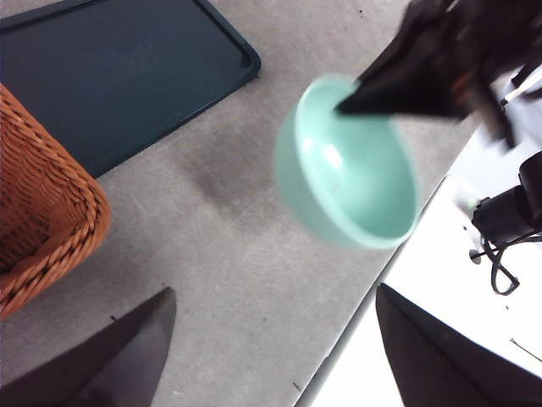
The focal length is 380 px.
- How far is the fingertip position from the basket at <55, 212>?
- approx. 8.6in
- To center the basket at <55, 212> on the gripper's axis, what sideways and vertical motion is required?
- left 6.2in, down 1.2in
